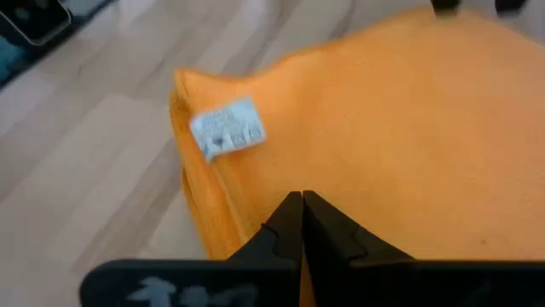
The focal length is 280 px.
The estimated length of the small white label is 30 mm.
The distance from the camera to the orange towel comes out to 135 mm.
Relative to the camera, the small white label sits at a depth of 122 mm.
